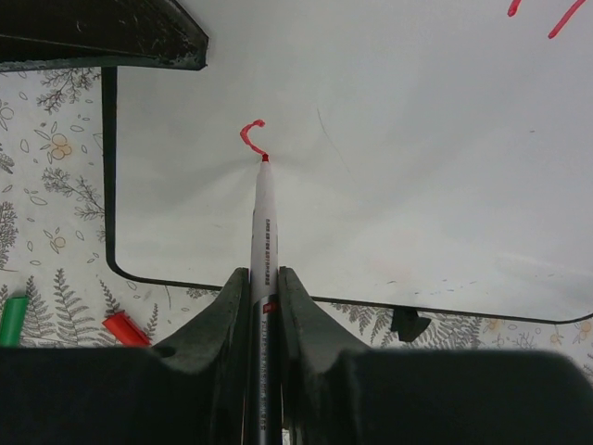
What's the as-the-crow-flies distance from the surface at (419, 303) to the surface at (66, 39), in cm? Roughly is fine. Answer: 30 cm
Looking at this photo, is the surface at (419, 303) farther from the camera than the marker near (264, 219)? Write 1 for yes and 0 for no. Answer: 1
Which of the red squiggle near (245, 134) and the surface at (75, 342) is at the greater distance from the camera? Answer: the surface at (75, 342)
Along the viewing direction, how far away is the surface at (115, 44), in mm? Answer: 130 mm
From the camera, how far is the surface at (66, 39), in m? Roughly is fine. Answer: 0.13 m
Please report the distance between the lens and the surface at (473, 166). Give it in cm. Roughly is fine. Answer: 21 cm
